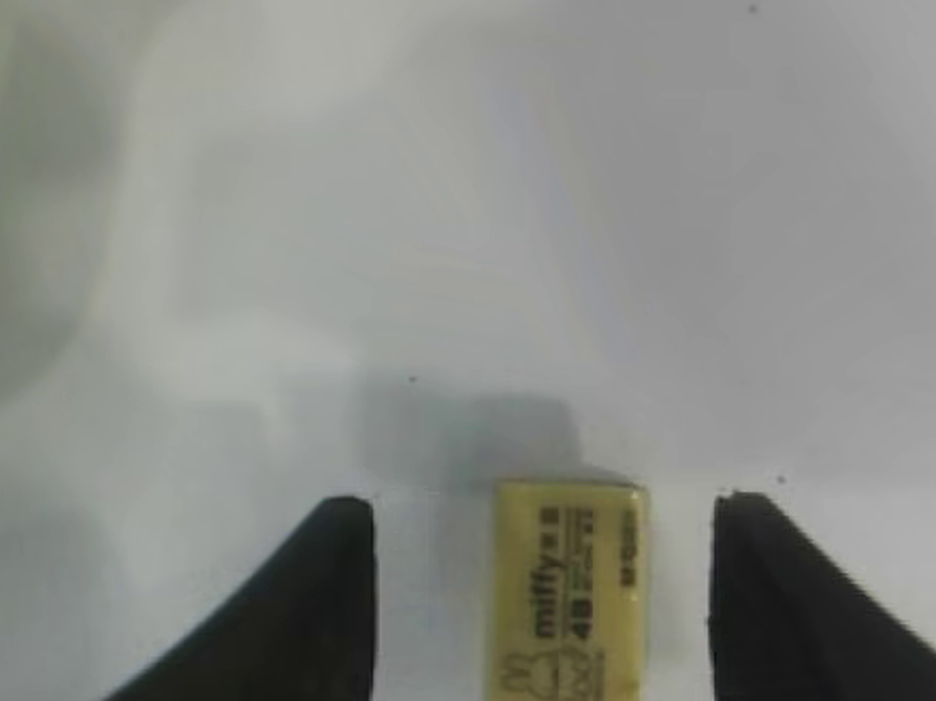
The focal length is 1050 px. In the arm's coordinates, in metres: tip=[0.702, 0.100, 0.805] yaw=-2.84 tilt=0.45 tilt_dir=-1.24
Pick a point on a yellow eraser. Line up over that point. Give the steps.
Yellow eraser: at (572, 627)
Where the gripper would land: (545, 539)
Offset right in the picture ~ 0.004 m
Offset up in the picture ~ -0.012 m
Picture right, in the arm's axes = (cos(yaw), sin(yaw)) = (cos(-2.84), sin(-2.84)) = (-0.955, -0.297)
Picture up, in the arm's axes = (-sin(yaw), cos(yaw)) = (0.297, -0.955)
Move = offset right * picture right + offset up * picture up = 0.004 * (-0.955, -0.297) + (-0.012) * (0.297, -0.955) = (-0.007, 0.010) m
Target = tip + move = (0.702, 0.100) + (-0.007, 0.010) = (0.695, 0.110) m
Distance to move = sqrt((-0.007)**2 + 0.010**2) = 0.012 m
Lined up before moving (within 0.02 m)? 0.012 < 0.02, so yes
